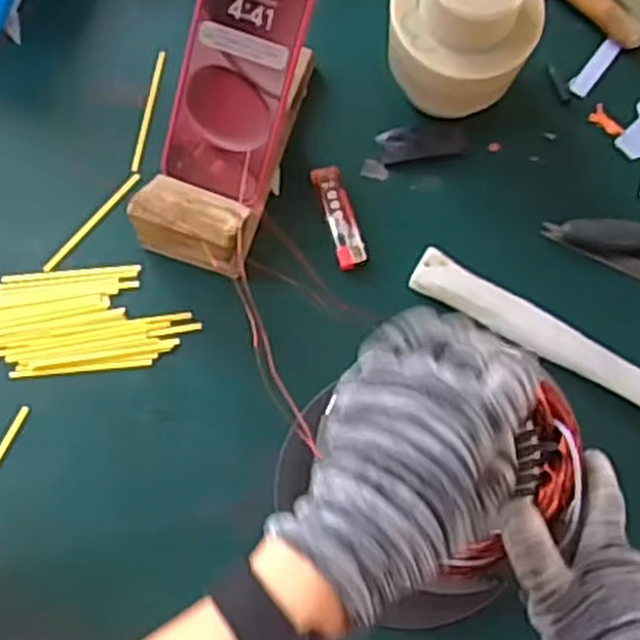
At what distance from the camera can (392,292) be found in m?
0.648

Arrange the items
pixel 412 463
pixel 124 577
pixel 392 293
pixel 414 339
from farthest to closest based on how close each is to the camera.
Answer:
pixel 392 293 → pixel 124 577 → pixel 414 339 → pixel 412 463

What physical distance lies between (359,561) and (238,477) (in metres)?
0.262

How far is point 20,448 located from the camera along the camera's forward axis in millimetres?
606

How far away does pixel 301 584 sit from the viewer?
0.324m

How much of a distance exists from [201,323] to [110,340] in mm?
72

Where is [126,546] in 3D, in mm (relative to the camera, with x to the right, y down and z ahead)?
(-141, 166, 573)

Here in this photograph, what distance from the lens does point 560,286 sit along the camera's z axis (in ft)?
2.191

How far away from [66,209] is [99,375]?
140 millimetres

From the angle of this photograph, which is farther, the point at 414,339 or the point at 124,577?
the point at 124,577

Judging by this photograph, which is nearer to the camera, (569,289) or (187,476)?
(187,476)

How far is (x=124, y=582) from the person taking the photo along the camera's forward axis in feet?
1.841

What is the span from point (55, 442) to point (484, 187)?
39.8 cm

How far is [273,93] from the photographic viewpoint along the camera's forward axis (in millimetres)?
619

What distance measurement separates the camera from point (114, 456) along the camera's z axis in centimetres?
60.1

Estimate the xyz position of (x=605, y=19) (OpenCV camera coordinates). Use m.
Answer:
(0.235, -0.244, 0.702)

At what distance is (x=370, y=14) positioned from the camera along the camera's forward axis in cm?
71.6

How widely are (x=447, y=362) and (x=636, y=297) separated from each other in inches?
13.86

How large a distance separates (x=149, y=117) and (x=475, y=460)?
461mm

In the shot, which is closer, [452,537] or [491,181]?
[452,537]

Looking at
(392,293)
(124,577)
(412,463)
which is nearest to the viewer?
(412,463)

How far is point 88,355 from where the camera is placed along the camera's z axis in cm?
62.9

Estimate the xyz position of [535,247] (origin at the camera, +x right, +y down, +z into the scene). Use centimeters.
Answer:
(17.6, -5.7, 67.5)
